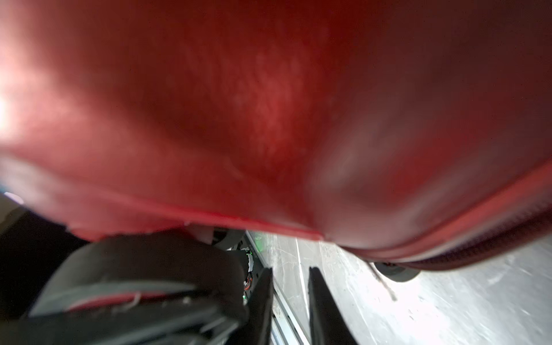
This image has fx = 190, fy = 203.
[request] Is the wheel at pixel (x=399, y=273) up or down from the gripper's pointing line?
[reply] down
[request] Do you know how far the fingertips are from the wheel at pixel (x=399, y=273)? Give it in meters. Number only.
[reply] 0.164
